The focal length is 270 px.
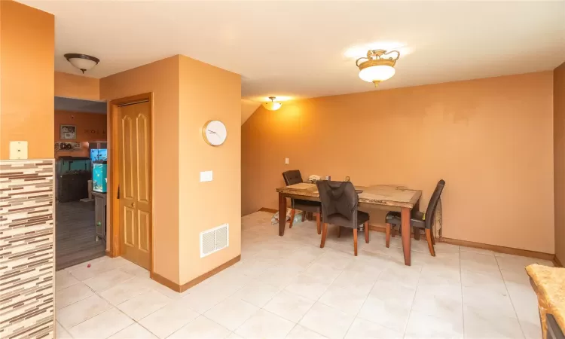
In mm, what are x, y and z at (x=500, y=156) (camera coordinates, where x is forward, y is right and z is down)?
(3578, 2873, -174)

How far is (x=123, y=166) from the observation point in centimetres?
330

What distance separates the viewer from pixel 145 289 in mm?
2664

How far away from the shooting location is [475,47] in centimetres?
250

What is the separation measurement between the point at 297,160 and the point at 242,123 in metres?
1.60

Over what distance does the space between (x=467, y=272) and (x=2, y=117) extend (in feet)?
14.0

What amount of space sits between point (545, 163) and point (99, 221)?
6012 mm

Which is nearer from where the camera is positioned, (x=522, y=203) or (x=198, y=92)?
(x=198, y=92)

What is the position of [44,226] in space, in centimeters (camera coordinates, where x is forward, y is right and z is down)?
(185, -162, 39)

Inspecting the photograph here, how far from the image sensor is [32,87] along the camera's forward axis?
1.75 m

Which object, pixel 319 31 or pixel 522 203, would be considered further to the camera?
pixel 522 203

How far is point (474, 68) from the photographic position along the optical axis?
3176 millimetres

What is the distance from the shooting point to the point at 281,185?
5.58 metres

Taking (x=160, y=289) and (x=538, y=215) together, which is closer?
(x=160, y=289)

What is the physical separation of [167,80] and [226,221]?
162 cm

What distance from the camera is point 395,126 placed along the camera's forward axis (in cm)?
429

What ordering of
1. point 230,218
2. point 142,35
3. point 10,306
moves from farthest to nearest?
point 230,218 > point 142,35 > point 10,306

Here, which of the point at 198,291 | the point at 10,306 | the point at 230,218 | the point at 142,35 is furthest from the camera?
the point at 230,218

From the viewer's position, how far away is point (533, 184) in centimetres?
342

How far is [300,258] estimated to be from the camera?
343 centimetres

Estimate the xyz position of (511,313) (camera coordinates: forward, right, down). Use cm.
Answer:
(228, 192, 120)

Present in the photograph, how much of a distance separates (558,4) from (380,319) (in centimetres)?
253

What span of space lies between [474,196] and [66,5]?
15.6 ft
